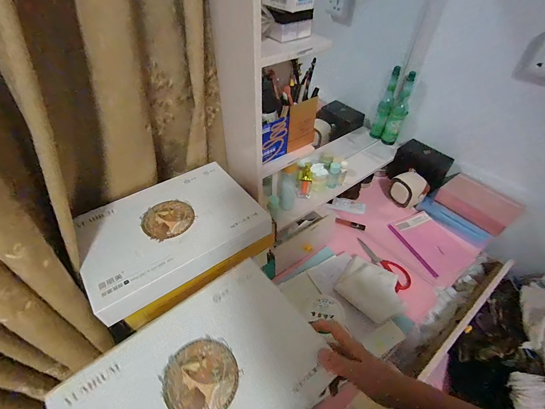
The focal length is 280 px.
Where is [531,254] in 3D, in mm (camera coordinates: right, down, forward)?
(780, 153, 836)

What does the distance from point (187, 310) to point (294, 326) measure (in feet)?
0.485

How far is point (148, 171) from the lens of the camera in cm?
54.7

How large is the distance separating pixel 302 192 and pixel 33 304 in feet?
2.022

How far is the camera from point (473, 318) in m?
0.767

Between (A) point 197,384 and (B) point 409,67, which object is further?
(B) point 409,67

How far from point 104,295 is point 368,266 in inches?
23.32

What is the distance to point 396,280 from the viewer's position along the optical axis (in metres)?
0.700

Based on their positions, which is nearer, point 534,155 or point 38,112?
point 38,112

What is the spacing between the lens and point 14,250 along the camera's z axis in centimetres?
30.5

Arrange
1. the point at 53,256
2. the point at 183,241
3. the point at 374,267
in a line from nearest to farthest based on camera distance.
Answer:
the point at 53,256 < the point at 183,241 < the point at 374,267

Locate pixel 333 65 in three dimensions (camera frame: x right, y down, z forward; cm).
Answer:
(24.5, -55.1, 114.7)

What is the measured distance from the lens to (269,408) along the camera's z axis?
32.5 centimetres

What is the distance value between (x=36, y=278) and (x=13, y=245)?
0.191 feet

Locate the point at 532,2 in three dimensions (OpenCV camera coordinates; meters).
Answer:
(0.587, -0.455, 0.652)

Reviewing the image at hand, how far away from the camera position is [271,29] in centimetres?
47.2

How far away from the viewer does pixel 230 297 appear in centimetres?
39.5

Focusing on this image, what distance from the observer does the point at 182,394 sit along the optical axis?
1.042 ft

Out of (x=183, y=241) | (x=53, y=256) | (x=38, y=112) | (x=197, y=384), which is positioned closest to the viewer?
(x=38, y=112)

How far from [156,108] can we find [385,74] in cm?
75.8

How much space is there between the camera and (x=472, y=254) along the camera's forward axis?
2.703 ft

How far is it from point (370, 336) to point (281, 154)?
1.461 feet

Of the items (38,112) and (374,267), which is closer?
(38,112)
